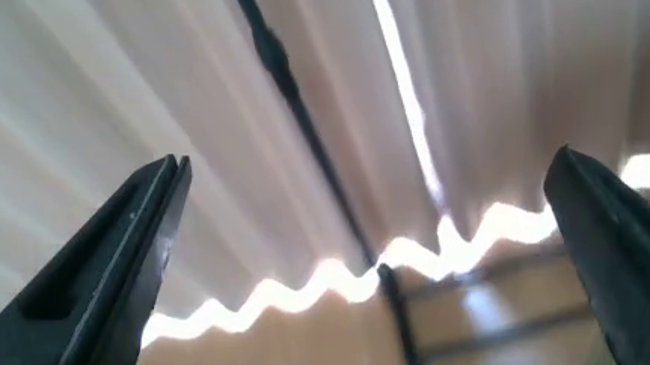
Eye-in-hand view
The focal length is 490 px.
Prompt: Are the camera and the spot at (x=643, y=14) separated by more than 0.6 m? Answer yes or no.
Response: Yes

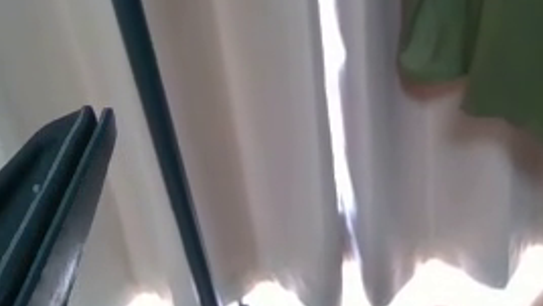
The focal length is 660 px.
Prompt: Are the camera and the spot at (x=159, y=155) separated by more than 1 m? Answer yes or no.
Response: No

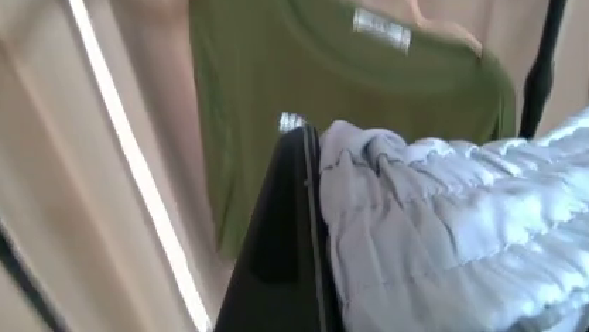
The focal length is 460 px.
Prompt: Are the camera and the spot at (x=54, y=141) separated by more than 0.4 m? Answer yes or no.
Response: Yes

